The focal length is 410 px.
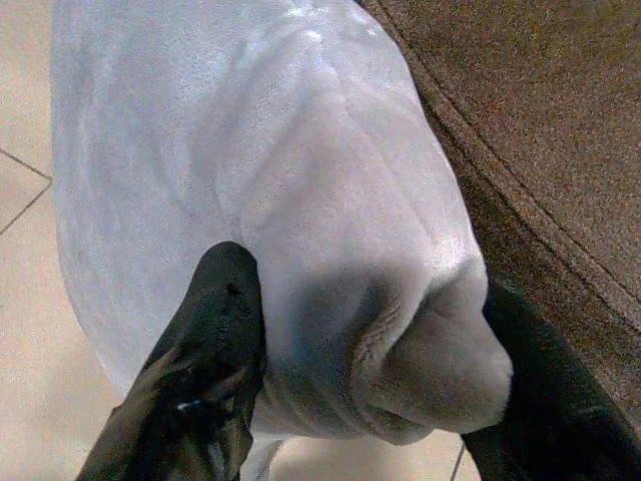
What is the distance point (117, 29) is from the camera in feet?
0.42

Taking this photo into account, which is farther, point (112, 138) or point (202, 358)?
point (112, 138)

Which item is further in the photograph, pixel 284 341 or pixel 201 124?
pixel 201 124

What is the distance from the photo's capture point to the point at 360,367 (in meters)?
0.07

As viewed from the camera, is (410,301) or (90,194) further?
(90,194)

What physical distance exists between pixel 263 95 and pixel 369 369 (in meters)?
0.06

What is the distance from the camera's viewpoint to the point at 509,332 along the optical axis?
0.06 m

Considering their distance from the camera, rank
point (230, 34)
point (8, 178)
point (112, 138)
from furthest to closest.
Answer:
point (8, 178) > point (112, 138) > point (230, 34)

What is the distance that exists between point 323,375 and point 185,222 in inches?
2.46

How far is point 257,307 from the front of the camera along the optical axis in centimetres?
7.3

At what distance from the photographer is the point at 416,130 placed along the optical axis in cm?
8.1

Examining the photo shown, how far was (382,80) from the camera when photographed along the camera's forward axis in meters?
0.09

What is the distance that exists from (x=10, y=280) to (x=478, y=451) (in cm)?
55.2

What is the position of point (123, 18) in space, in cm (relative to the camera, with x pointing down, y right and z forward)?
(-6.8, -6.2, 12.6)

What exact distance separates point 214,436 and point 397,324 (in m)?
0.03

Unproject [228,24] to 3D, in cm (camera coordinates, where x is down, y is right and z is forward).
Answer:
(-5.3, -2.3, 10.1)

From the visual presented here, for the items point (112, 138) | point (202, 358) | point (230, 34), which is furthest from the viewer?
point (112, 138)

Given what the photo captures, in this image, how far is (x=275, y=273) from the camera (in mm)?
73

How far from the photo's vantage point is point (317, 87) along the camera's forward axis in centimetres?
8.3

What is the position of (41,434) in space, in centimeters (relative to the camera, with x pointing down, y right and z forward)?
(19.5, -27.9, 40.5)

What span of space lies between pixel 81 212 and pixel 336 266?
0.496 ft

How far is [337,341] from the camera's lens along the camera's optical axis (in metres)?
0.07
